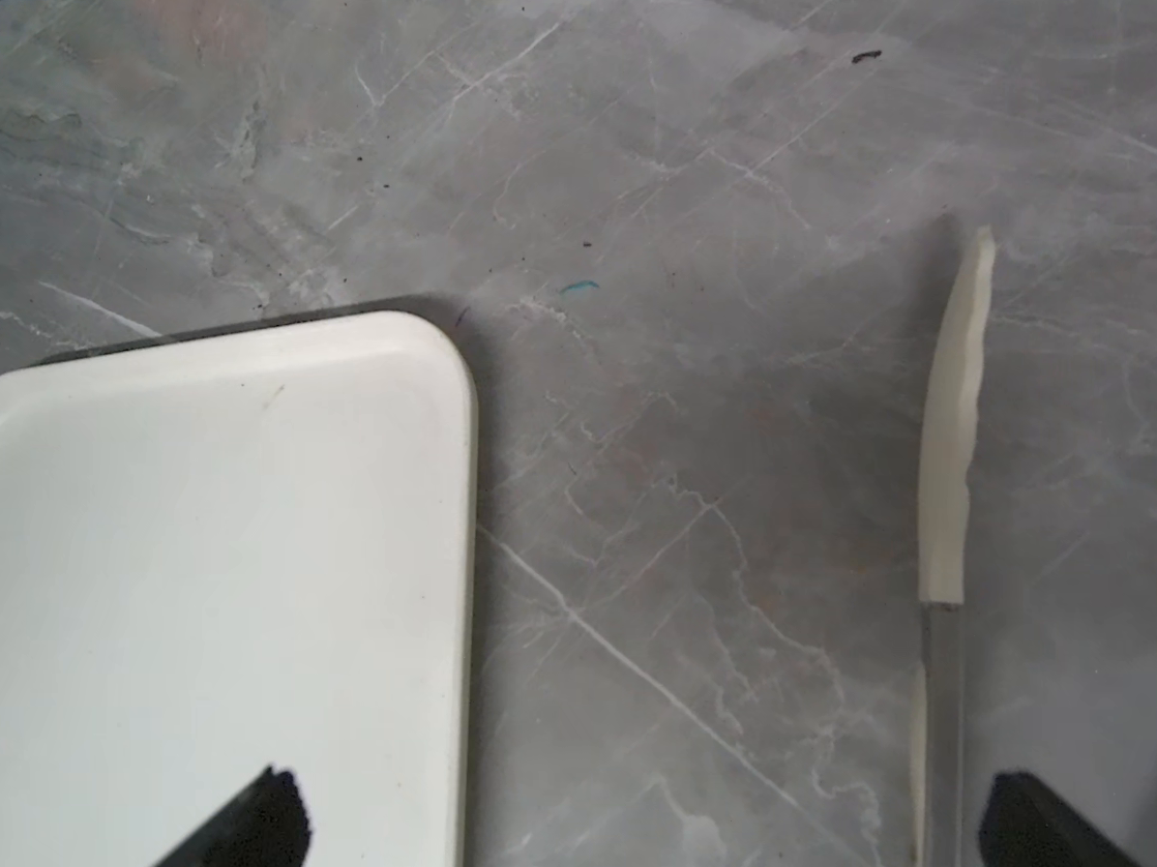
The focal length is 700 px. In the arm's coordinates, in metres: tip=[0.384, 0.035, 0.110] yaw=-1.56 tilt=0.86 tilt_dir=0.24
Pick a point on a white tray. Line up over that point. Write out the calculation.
White tray: pixel (175, 607)
Spot straight below the gripper: (725, 756)
Offset right in the picture ~ -0.178 m
Offset up in the picture ~ 0.040 m
Picture right, in the arm's axes = (cos(yaw), sin(yaw)) = (cos(-1.56), sin(-1.56)) = (0.011, -1.000)
Picture up, in the arm's axes = (-sin(yaw), cos(yaw)) = (1.000, 0.011)
Move = offset right * picture right + offset up * picture up = -0.178 * (0.011, -1.000) + 0.040 * (1.000, 0.011) = (0.038, 0.178) m
Target = tip + move = (0.384, 0.035) + (0.038, 0.178) = (0.422, 0.213) m
Distance to move = sqrt(0.038**2 + 0.178**2) = 0.182 m
Lined up before moving (within 0.02 m)? 0.182 >= 0.02, so no
